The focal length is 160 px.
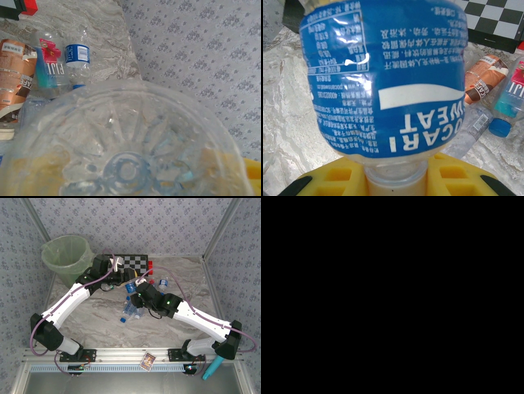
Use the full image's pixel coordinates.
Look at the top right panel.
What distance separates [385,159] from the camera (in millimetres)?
54

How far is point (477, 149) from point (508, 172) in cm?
5.8

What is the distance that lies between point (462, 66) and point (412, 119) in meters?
0.030

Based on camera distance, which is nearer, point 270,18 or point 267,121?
point 267,121

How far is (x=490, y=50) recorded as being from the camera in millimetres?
373

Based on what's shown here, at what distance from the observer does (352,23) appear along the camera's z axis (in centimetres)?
4.6

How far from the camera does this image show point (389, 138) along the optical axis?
0.051 metres

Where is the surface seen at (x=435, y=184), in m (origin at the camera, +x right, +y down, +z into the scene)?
(0.015, 0.031, 0.057)

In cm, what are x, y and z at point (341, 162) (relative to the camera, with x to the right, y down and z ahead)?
(-2.5, 3.1, 7.5)

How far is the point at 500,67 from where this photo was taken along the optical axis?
292 millimetres

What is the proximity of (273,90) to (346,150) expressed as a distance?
0.508 meters

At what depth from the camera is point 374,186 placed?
0.065 metres

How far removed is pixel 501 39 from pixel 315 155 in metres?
0.482

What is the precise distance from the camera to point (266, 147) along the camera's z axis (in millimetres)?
383

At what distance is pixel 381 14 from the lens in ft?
0.145

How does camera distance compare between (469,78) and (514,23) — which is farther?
(514,23)

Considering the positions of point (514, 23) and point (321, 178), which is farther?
point (514, 23)

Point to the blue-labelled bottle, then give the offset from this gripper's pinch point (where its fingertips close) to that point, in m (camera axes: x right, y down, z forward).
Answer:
(385, 81), offset (-0.004, -0.040, -0.045)
